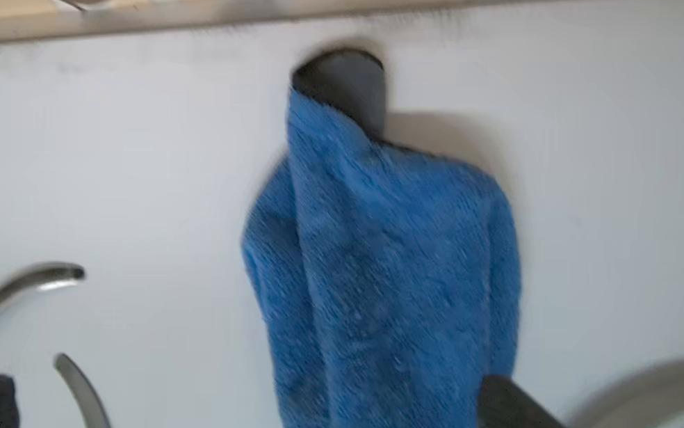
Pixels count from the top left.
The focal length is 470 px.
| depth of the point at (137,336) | 30.0 cm |
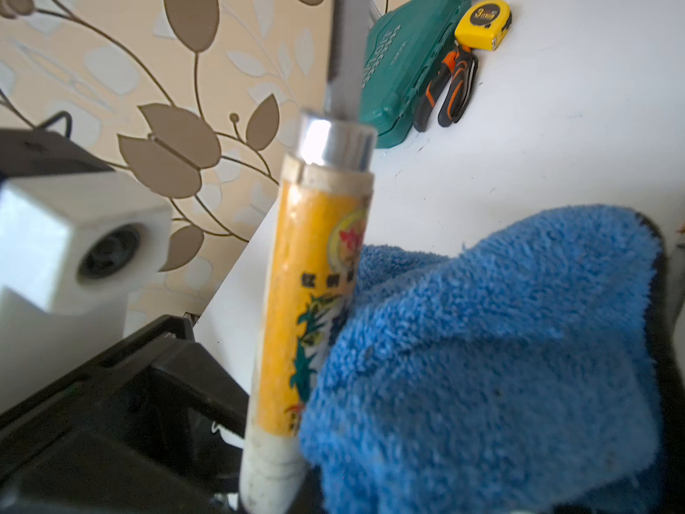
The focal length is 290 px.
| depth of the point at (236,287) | 54.3 cm |
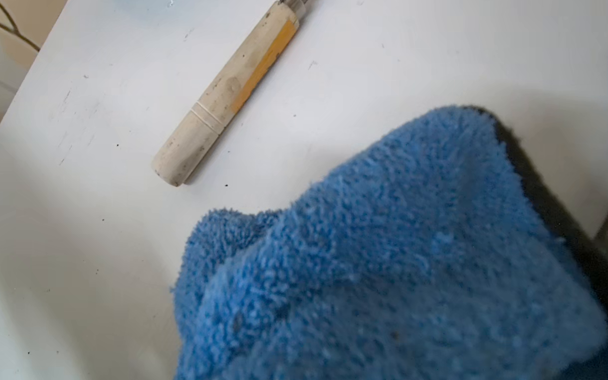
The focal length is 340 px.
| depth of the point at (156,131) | 25.5 cm |
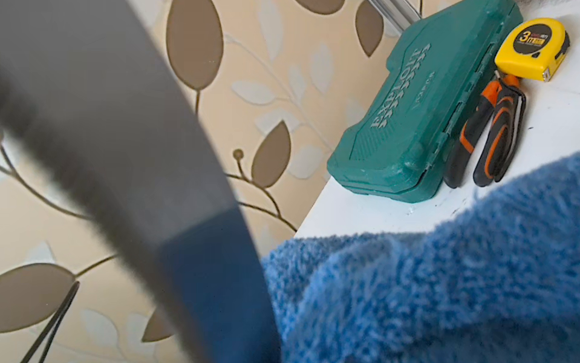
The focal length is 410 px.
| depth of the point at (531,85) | 37.2 cm |
